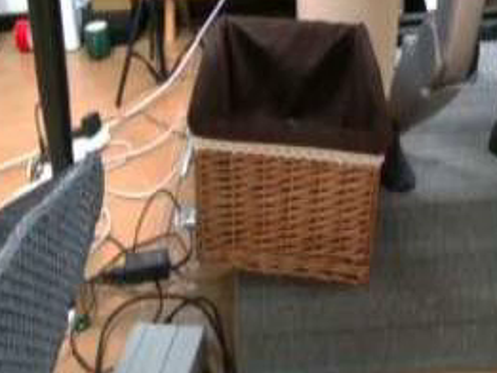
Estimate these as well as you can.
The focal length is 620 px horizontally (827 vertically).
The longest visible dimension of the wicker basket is 0.292 m.
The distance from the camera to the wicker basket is 0.993 m.
